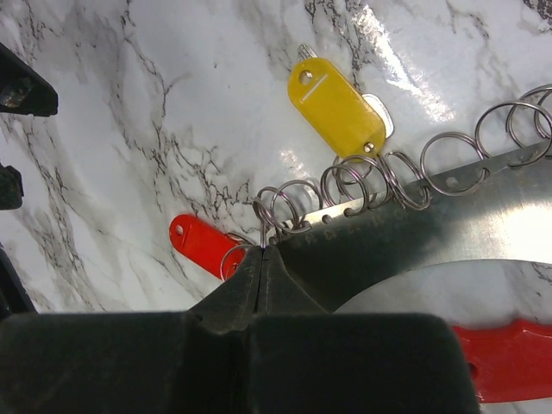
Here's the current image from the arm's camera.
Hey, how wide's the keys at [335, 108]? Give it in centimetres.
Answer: 2.2 centimetres
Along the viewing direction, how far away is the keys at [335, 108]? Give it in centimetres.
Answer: 13.4 centimetres
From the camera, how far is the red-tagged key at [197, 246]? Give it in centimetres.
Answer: 17.7 centimetres
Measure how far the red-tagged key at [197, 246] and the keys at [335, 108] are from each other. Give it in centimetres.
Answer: 9.7 centimetres
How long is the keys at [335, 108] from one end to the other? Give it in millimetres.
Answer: 49 millimetres
